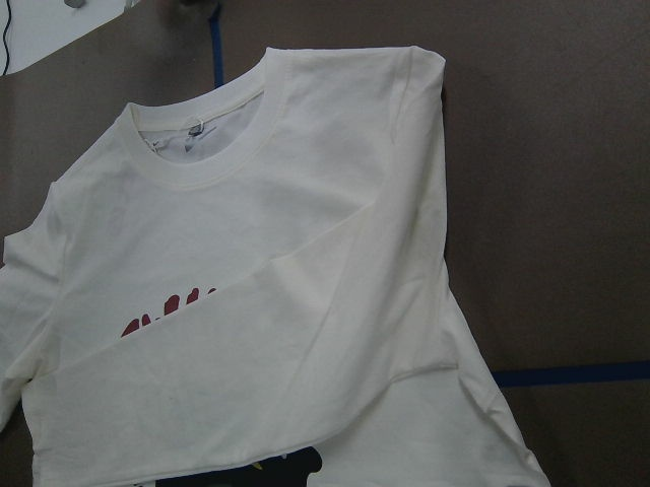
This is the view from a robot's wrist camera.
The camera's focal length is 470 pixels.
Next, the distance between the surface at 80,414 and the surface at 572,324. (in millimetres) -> 438 mm
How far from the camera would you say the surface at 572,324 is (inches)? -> 11.1 in
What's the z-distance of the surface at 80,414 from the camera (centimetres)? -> 45.4 cm
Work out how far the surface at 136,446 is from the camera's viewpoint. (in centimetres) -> 41.7 cm
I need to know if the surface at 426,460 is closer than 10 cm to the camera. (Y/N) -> N
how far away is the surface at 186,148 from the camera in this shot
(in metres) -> 0.441 m
